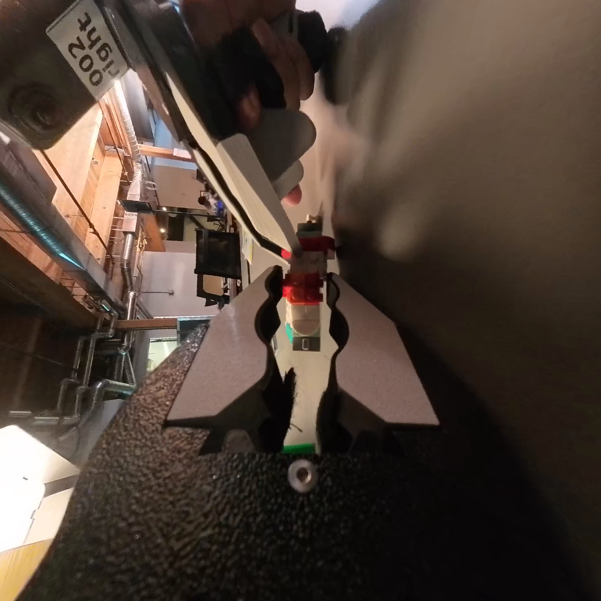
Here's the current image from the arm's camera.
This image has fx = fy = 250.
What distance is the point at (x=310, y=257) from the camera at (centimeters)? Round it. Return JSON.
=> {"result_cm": 14}
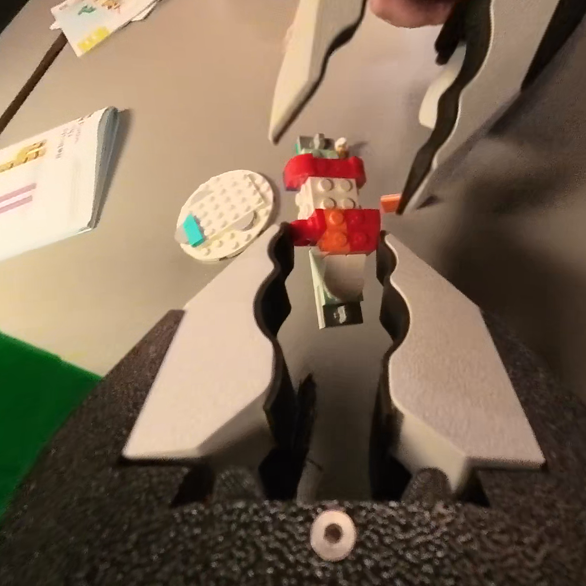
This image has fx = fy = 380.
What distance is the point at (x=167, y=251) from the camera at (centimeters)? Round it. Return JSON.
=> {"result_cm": 24}
